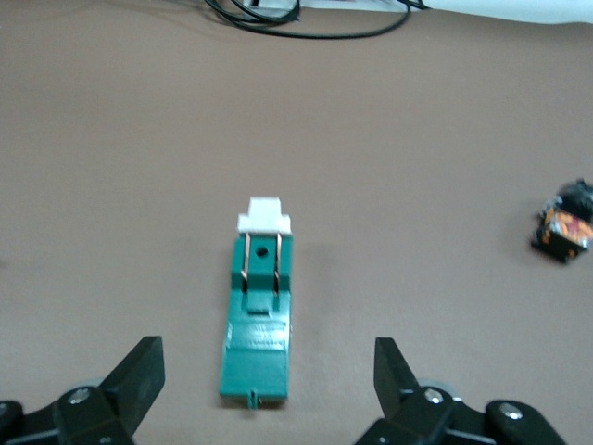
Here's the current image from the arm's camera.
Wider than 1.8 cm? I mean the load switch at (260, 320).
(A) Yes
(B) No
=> A
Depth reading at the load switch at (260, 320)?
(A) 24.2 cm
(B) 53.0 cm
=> A
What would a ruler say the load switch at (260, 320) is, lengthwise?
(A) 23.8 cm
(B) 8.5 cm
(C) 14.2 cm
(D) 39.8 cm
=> C
